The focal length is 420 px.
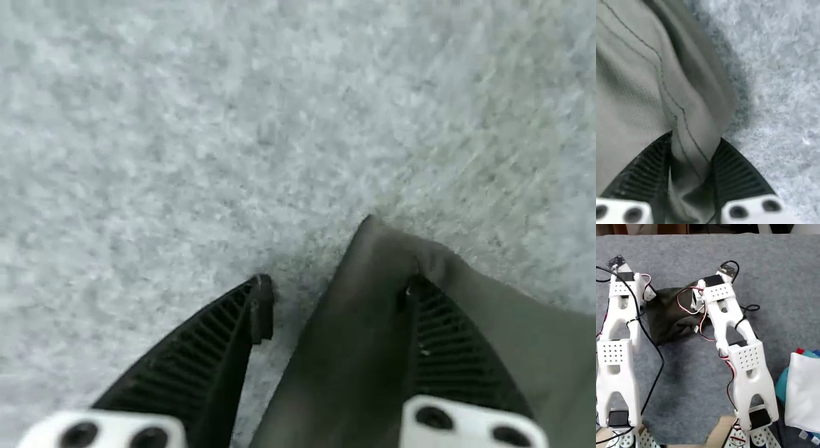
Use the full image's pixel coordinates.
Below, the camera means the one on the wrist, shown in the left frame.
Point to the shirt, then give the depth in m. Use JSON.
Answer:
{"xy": [372, 281], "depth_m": 0.120}

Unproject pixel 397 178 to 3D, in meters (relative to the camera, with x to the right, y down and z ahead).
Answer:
(0.029, -0.010, 0.111)

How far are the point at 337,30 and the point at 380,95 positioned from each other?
0.02m

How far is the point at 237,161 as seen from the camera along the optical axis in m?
0.10

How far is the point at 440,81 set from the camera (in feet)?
0.34

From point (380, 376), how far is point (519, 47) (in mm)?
97

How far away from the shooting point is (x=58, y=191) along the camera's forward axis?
4.00 inches

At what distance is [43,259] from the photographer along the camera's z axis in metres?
0.10

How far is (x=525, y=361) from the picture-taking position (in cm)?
13.0

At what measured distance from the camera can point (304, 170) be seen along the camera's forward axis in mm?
107

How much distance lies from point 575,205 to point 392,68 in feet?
0.21

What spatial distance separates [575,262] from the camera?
12.3 centimetres

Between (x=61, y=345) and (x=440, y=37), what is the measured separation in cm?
12.4

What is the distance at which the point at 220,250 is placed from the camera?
0.360 ft

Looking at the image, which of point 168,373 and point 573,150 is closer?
point 168,373

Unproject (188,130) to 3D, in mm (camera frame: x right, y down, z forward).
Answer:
(-23, -21, 101)

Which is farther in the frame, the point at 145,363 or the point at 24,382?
the point at 24,382
